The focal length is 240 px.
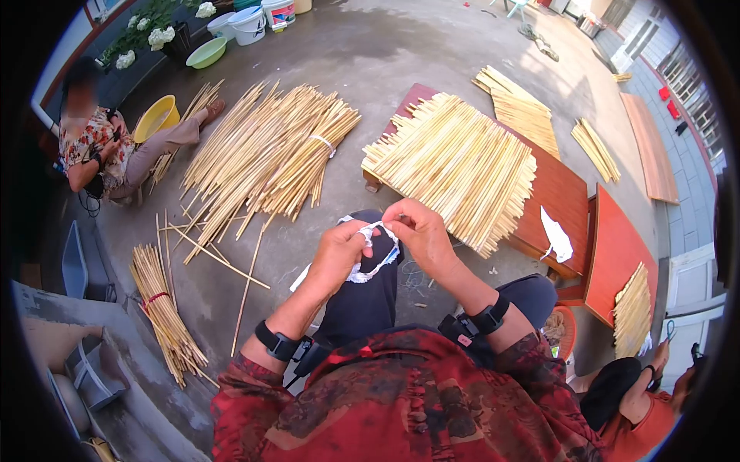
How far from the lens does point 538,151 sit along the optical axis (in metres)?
0.713

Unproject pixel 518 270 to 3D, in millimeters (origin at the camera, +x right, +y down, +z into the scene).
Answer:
(594, 166, 810)

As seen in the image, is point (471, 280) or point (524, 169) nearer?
point (471, 280)

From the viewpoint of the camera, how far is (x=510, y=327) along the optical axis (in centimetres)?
26.4

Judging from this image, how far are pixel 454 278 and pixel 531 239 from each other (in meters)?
0.543

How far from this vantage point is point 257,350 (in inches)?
10.15

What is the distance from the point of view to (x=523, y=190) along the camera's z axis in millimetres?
673

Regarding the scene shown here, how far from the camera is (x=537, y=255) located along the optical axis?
0.661 metres

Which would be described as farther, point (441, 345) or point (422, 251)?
point (441, 345)

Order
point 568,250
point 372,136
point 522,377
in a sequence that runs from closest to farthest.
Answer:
1. point 522,377
2. point 568,250
3. point 372,136

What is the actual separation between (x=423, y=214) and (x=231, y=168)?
86.5 cm

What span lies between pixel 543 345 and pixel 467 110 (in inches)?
31.11

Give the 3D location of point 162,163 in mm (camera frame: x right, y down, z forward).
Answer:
(-1117, -351, 868)

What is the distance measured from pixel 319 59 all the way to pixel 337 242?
4.297 feet

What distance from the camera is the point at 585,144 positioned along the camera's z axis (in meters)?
0.958

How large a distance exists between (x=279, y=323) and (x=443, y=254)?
0.229 metres

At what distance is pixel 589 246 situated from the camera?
2.051 ft

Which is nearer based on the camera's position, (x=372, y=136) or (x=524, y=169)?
(x=524, y=169)

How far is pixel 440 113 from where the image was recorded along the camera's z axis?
28.85 inches

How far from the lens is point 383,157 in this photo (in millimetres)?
675

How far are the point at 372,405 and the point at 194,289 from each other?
922 mm

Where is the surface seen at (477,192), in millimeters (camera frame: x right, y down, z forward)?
(318, -108, 654)

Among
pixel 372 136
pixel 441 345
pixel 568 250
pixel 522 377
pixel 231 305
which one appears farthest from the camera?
pixel 372 136
